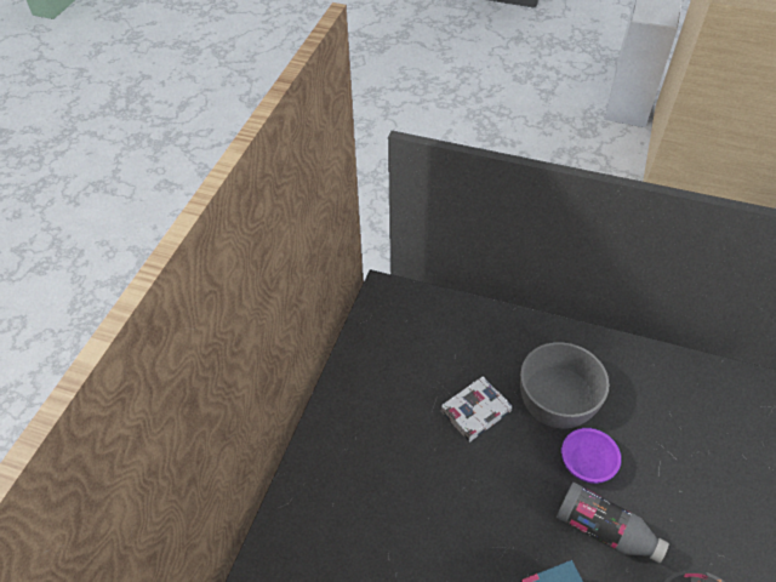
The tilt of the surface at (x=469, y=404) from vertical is 90°.
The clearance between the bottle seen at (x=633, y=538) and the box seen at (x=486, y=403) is 15.1 centimetres.
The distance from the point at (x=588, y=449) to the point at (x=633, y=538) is 16.3 centimetres.
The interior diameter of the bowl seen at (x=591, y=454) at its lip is 7.7 centimetres.
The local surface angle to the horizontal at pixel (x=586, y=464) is 0°.
